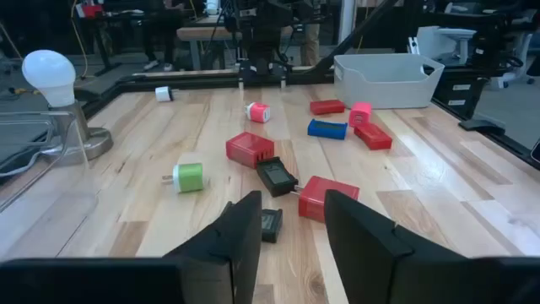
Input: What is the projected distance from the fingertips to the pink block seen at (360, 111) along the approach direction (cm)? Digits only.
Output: 38.1
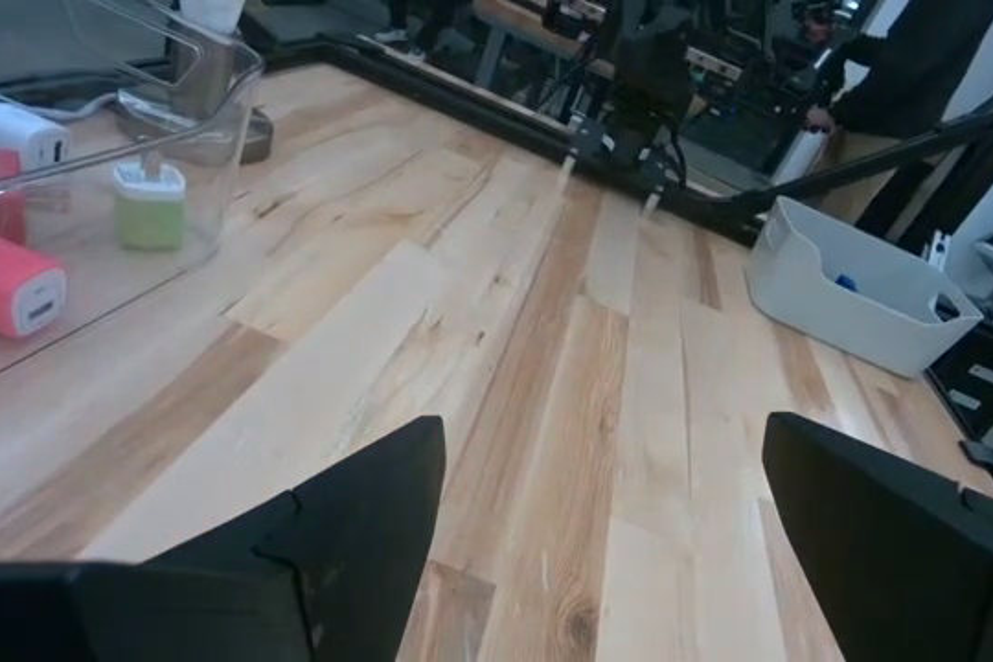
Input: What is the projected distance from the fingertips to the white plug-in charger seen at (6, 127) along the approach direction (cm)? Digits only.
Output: 22.8
